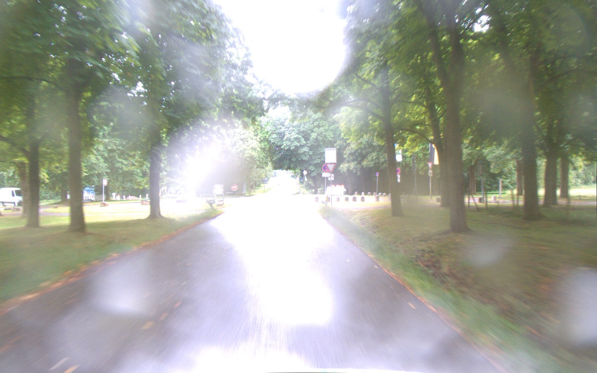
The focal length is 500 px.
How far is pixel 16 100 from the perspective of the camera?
17625 mm

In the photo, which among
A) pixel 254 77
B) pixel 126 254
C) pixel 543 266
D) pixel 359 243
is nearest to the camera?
pixel 543 266

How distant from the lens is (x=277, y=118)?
2941 inches

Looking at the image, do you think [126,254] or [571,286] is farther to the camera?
[126,254]

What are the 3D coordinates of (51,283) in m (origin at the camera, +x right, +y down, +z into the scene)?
(-4.12, 1.55, 8.20)

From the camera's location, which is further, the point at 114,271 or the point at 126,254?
the point at 126,254

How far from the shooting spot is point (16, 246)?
14.4 metres

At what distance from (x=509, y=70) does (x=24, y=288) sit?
66.5ft

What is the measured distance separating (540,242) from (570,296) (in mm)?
5483

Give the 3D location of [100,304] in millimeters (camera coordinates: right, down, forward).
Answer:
(-2693, 1529, 6665)

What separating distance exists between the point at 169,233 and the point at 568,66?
805 inches

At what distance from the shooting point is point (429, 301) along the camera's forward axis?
23.5 ft

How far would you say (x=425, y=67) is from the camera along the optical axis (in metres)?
21.1

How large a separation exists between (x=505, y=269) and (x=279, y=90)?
50.6 feet

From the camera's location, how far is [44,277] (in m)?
8.47

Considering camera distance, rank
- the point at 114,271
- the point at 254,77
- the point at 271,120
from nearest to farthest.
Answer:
the point at 114,271 → the point at 254,77 → the point at 271,120

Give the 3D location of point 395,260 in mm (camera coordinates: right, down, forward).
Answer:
(1934, 1542, 10556)

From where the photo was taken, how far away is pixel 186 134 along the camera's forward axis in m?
29.8

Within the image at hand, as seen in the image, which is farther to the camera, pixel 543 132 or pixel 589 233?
pixel 543 132

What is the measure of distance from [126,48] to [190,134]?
674 inches

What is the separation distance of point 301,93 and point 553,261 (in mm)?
17268

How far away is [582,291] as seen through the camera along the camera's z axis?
809 cm

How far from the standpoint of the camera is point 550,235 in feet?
48.3
